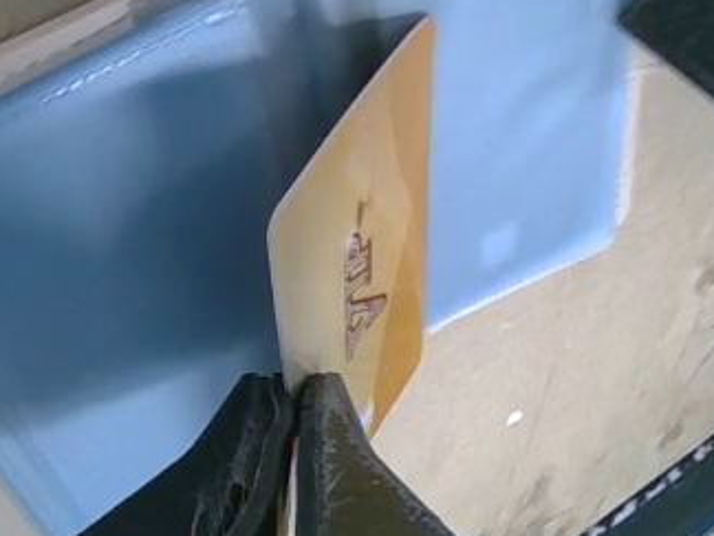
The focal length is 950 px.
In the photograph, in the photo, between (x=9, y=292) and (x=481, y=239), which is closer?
(x=9, y=292)

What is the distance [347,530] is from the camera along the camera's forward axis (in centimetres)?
8.4

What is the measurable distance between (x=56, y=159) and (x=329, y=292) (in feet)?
0.145

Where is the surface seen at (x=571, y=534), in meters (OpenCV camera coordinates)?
(0.075, 0.093, 0.336)

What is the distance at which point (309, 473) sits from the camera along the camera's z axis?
0.100m

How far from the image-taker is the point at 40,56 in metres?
0.121

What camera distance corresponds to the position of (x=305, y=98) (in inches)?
5.72

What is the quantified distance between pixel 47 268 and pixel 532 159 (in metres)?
0.096

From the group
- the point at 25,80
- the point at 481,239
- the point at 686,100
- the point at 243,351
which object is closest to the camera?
the point at 25,80

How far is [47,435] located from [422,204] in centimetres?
7.5

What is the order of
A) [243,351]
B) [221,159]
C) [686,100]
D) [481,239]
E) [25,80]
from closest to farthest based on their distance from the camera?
[25,80]
[221,159]
[243,351]
[481,239]
[686,100]

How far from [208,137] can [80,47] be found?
23 millimetres

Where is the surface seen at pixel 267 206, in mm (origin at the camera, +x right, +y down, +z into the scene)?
(-15, -10, 153)

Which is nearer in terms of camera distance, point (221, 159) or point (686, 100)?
point (221, 159)

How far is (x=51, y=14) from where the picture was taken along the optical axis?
12.0 cm

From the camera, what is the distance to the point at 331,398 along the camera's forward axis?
0.127 metres

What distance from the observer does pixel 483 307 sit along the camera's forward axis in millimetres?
218

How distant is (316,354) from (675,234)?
0.490 feet

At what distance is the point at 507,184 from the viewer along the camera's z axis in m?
0.186

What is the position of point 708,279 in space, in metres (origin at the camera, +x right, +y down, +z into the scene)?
(0.106, 0.003, 0.287)

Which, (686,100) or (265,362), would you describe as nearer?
(265,362)

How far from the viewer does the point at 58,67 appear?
121 mm

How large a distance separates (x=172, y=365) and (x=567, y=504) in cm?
19.4
